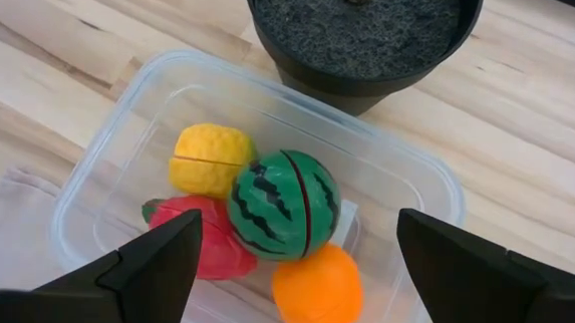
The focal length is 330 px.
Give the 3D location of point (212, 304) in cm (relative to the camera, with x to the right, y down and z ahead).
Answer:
(-5.1, 9.6, 21.5)

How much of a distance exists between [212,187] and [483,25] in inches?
10.42

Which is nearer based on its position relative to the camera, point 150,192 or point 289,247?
point 289,247

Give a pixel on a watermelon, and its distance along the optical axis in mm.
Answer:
(284, 204), 156 mm

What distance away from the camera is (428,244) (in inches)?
3.58

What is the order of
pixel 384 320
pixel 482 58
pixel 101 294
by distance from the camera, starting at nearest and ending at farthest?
pixel 101 294 < pixel 384 320 < pixel 482 58

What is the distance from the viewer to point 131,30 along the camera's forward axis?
272 mm

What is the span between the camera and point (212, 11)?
0.916 ft

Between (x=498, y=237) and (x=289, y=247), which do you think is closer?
(x=289, y=247)

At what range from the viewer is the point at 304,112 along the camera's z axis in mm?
167

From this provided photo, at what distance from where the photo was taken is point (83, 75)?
26.0cm

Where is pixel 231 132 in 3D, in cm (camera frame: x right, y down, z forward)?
(-3.6, -1.8, 20.6)

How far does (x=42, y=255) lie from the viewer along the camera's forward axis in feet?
0.721

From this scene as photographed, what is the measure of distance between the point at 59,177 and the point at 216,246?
0.148 meters

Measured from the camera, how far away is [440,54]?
0.176m

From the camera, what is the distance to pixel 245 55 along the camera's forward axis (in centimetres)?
26.8

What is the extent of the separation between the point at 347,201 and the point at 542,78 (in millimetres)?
192

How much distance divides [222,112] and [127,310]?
0.677 feet
